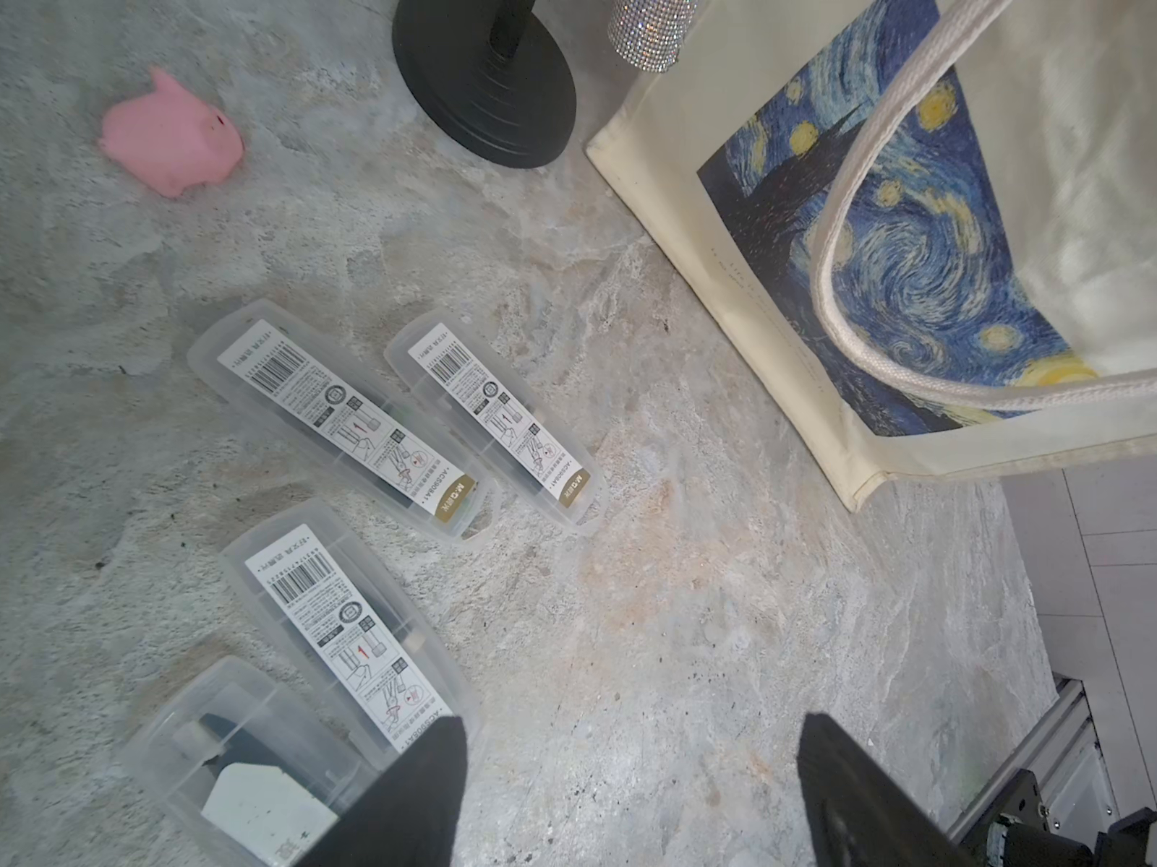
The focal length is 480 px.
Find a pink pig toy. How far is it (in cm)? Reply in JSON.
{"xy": [173, 139], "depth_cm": 19.5}
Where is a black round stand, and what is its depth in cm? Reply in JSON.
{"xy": [481, 61], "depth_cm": 28.9}
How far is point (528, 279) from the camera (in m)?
0.296
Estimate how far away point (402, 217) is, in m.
0.262
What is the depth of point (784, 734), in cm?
33.9
